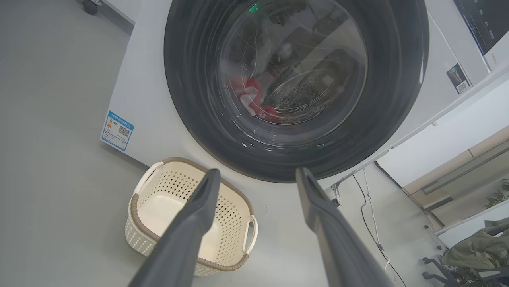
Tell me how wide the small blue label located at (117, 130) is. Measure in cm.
about 6.6 cm
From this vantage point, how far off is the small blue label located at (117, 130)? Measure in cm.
about 45.7 cm
